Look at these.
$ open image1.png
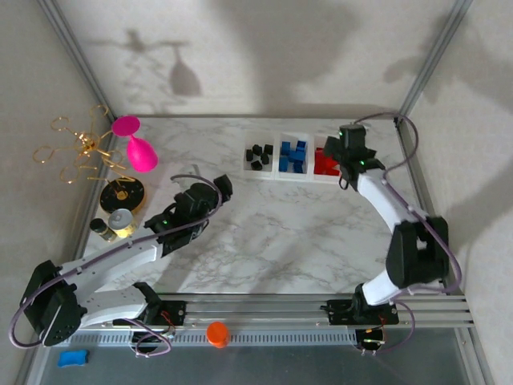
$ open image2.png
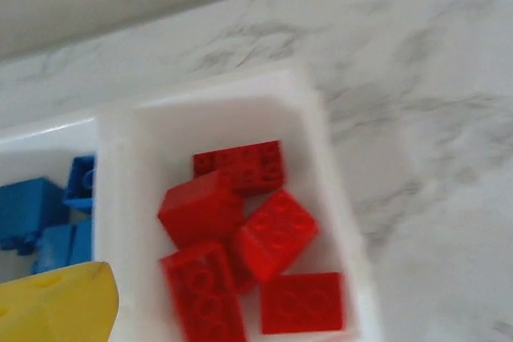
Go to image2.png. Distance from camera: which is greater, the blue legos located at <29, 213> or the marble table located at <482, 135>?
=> the marble table
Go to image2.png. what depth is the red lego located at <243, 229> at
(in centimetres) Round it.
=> 24 cm
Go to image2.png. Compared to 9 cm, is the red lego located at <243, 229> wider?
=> nope
